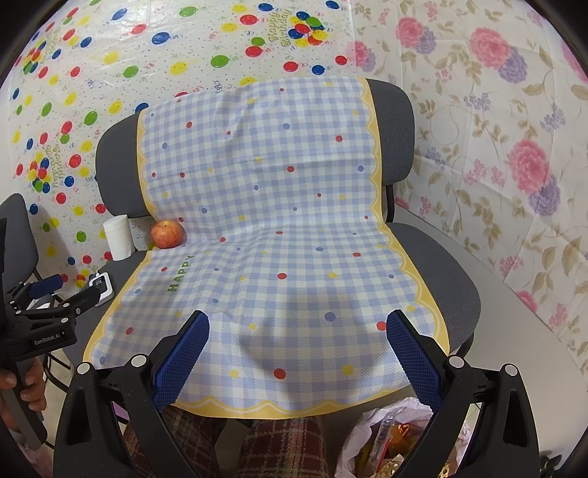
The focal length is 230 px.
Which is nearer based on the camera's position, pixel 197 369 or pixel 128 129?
pixel 197 369

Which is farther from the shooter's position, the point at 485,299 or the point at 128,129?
the point at 485,299

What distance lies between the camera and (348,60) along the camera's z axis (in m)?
0.57

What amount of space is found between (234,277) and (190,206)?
9.27 inches

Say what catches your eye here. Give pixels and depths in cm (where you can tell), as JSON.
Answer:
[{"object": "red apple", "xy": [167, 234], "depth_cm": 47.5}, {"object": "white paper roll", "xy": [118, 237], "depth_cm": 44.3}, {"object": "trash bag", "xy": [382, 441]}, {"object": "grey chair", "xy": [434, 265], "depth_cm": 36.2}, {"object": "blue checked cloth", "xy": [279, 235], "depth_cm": 48.5}]

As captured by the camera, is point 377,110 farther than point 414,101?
No

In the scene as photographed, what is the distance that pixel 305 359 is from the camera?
25.6 cm

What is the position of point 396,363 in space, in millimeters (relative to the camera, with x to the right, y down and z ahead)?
(127, 144, 242)

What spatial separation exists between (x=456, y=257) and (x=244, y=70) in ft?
2.67

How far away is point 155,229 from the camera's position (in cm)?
47.0

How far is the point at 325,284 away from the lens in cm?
35.8

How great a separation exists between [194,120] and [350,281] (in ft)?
1.50

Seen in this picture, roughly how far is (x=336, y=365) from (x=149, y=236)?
0.72 metres

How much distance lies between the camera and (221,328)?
0.932ft

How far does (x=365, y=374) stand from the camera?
0.796 ft

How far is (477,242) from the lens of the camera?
0.44m

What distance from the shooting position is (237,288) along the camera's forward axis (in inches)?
13.73

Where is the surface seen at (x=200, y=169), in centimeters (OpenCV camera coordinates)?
(-20.7, -17.6, 43.8)
